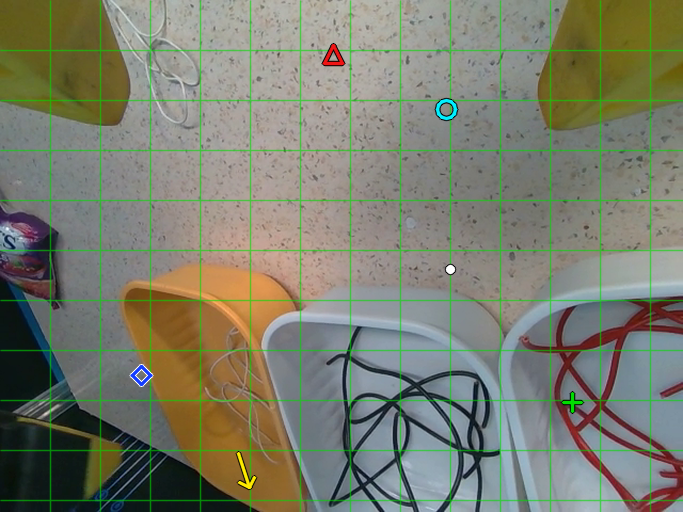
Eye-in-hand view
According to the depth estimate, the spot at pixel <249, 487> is 41.3 cm from the camera.
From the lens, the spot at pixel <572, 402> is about 25.3 cm away.
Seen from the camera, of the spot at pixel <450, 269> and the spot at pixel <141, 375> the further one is the spot at pixel <141, 375>.
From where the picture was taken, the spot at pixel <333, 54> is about 24.2 cm away.
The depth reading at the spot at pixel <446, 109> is 22.4 cm.
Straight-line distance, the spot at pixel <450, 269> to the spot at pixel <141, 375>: 47.5 cm.
